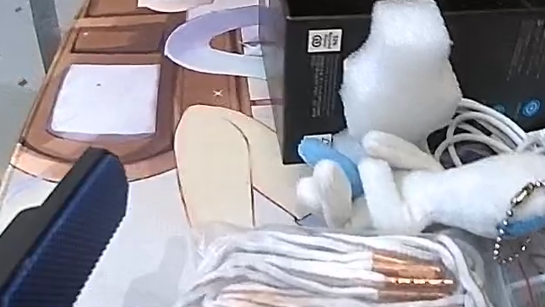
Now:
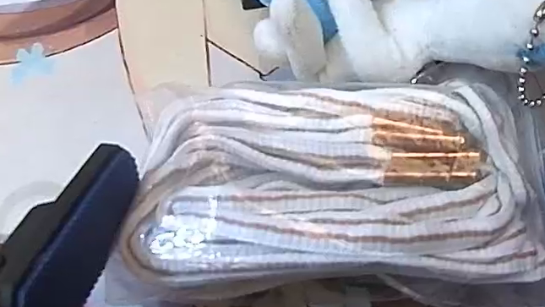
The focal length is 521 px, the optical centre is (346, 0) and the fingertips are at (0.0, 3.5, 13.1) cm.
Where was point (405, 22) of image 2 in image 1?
[416, 193]
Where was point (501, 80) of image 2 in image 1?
[481, 242]
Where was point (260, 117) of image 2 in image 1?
[290, 250]
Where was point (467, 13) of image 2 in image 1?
[463, 192]
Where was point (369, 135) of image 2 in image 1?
[370, 265]
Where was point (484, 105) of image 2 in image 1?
[461, 252]
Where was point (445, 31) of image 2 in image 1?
[445, 204]
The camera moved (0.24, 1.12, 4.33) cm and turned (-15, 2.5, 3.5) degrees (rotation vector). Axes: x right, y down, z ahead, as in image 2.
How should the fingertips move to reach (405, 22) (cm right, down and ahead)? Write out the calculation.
In image 1: (416, 193)
Lens distortion: too large to triangulate
Depth by eye: about 12.7 cm
Right of the camera = (x - centre x) * depth / focal length = (405 - 346) * 12.7 / 521 = 1.4 cm
Down from the camera = (y - centre y) * depth / focal length = (22 - 0) * 12.7 / 521 = 0.5 cm
From the fingertips = (right, down, depth) - fingertips = (1.4, 0.5, 12.7) - (0.0, 3.5, 13.1) = (1.4, -3.0, -0.4) cm
Would the fingertips close on that exact spot? no
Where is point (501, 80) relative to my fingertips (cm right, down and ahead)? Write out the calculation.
In image 1: (481, 242)
Lens distortion: too large to triangulate
Depth by eye: about 12.5 cm
Right of the camera: about 3.9 cm
Down from the camera: about 2.0 cm
From the fingertips = (right, down, depth) - fingertips = (3.9, 2.0, 12.5) - (0.0, 3.5, 13.1) = (3.9, -1.5, -0.6) cm
Would the fingertips close on that exact spot? maybe
